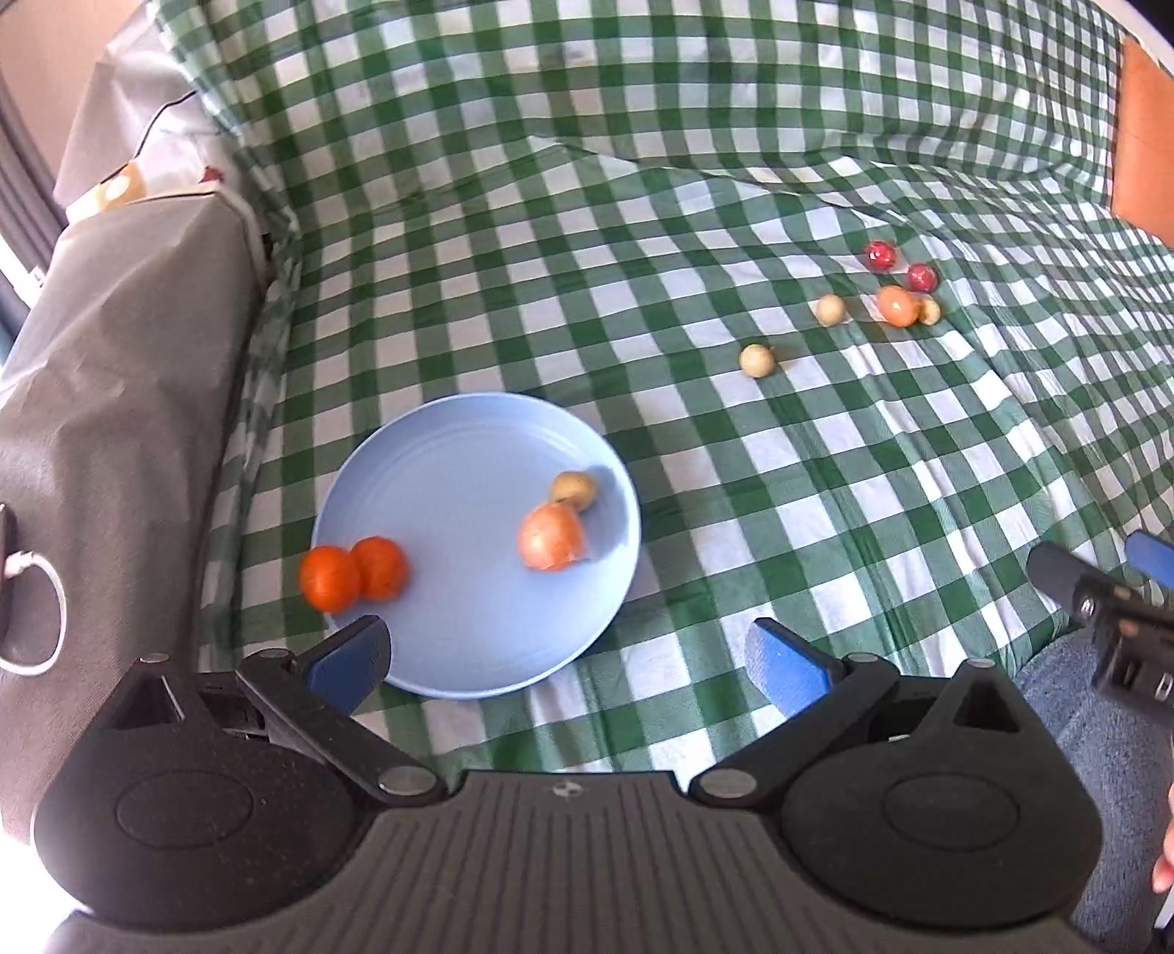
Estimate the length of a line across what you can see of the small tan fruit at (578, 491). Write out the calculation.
True size ≈ 2.8 cm
Endpoints: (551, 482), (596, 497)
Apparent size = √((596 − 551)² + (497 − 482)²) = 47 px
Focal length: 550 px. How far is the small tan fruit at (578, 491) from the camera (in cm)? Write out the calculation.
Depth = focal length × true size ÷ apparent size = 550 × 2.8 ÷ 47 = 32.8 cm
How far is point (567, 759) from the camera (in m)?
0.269
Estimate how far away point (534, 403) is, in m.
0.355
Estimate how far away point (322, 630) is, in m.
0.307
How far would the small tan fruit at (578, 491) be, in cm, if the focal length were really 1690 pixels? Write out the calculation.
Depth = focal length × true size ÷ apparent size = 1690 × 2.8 ÷ 47 = 100.7 cm
